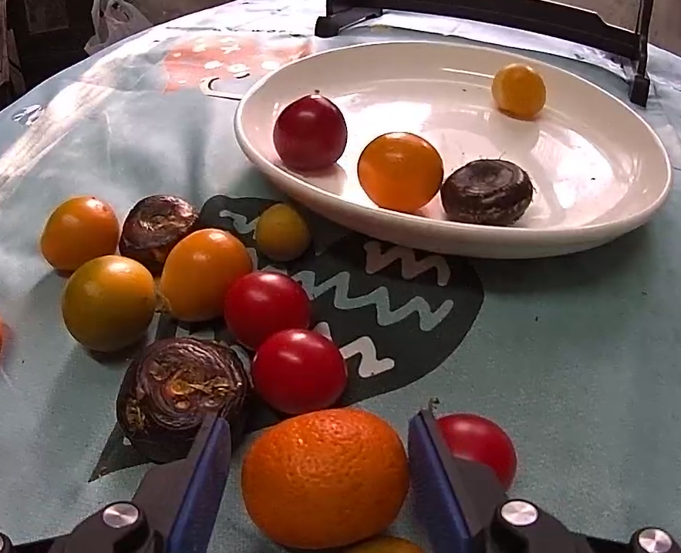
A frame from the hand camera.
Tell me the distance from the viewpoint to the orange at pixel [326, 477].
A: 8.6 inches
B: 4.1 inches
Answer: B
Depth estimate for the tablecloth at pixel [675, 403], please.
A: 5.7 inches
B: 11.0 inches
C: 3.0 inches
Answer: A
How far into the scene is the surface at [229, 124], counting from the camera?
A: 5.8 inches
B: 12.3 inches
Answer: B
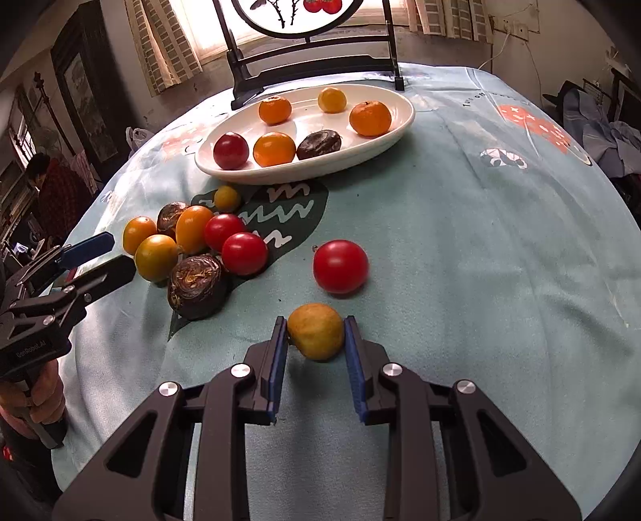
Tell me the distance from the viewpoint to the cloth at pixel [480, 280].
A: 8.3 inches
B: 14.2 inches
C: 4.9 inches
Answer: C
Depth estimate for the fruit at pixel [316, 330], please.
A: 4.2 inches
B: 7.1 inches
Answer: A
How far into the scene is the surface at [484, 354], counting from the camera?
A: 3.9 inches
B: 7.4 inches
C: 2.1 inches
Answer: A
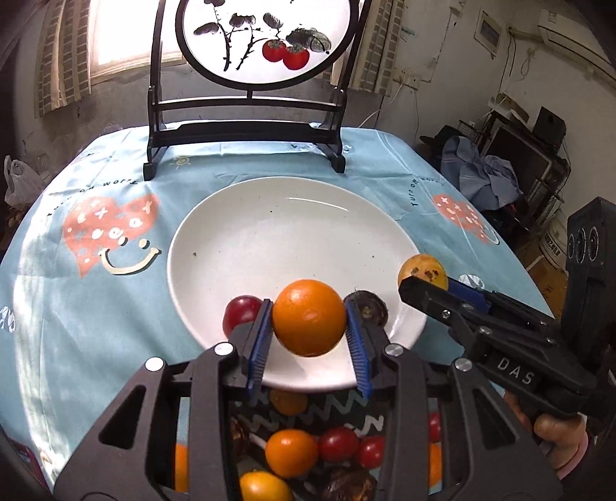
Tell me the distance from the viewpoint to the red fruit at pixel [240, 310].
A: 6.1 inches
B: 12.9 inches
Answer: A
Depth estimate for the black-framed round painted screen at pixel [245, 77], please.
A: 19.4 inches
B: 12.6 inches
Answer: B
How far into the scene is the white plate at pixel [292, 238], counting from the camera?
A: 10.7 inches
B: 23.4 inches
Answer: A
